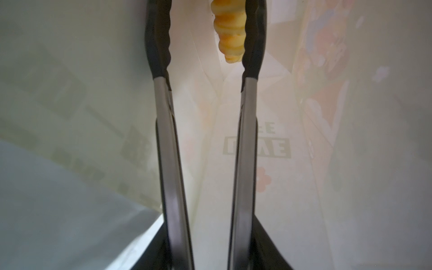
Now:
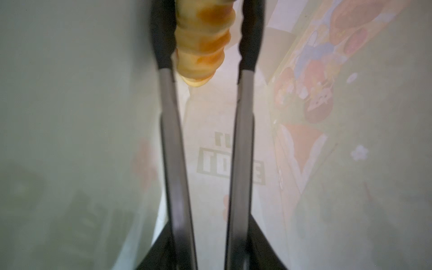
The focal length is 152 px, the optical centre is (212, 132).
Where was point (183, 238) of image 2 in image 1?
on the gripper
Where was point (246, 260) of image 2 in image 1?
on the gripper
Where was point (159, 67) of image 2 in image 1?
moved
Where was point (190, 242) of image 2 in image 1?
on the gripper
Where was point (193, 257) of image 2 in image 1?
on the gripper
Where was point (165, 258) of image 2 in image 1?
on the gripper
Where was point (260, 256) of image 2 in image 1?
on the gripper
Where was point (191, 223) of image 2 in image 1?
on the gripper
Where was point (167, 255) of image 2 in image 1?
on the gripper
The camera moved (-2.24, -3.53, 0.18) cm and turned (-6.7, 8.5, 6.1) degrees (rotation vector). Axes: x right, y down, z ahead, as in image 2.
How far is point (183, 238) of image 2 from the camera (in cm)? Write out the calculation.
Same point in image 1: it moves with the camera, so can't triangulate
Estimated depth ~ 6.3 cm
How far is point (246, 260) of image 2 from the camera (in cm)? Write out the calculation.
Same point in image 1: it moves with the camera, so can't triangulate
Estimated depth ~ 6.2 cm
